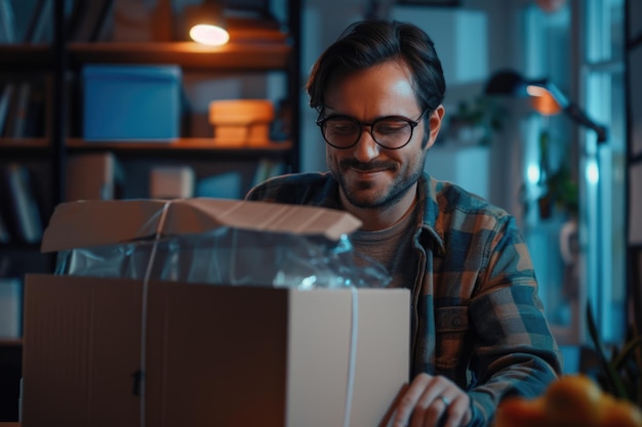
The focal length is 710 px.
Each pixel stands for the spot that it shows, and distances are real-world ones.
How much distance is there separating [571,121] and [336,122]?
2.64 metres

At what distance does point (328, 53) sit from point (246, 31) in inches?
66.0

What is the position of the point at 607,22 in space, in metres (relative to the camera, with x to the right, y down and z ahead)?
(1.40, -0.94, 3.47)

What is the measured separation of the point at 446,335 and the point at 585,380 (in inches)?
27.6

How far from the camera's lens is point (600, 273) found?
316cm

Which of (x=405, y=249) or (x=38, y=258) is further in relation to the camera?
(x=38, y=258)

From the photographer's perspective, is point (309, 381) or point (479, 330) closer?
point (309, 381)

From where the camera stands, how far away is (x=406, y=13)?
3730 millimetres

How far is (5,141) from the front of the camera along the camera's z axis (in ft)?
9.21

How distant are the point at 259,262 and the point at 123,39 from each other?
240 centimetres

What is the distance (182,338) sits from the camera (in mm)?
718

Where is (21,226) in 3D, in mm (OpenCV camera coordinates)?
(-1195, 53, 2824)

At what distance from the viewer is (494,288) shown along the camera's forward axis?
3.78 ft

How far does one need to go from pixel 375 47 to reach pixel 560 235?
8.09 feet

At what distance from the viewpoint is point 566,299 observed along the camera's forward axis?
3.51 metres

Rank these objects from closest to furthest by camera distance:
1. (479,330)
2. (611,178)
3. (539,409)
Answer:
(539,409) < (479,330) < (611,178)

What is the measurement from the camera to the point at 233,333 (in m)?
0.68

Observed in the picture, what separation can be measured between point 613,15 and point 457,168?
1039 mm

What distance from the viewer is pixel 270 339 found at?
0.65 m

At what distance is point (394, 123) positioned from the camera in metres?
1.18

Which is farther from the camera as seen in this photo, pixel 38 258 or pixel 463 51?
pixel 463 51

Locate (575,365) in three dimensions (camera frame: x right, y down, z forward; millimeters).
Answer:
(1173, 699, 3264)

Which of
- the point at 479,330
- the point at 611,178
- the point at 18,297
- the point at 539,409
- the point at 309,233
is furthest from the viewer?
the point at 611,178
